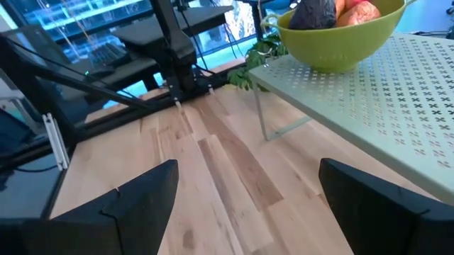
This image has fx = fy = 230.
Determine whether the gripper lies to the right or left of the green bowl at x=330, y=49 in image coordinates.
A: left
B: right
A
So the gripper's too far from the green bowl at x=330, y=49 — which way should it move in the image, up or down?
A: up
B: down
A
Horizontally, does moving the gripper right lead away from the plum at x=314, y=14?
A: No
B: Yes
A
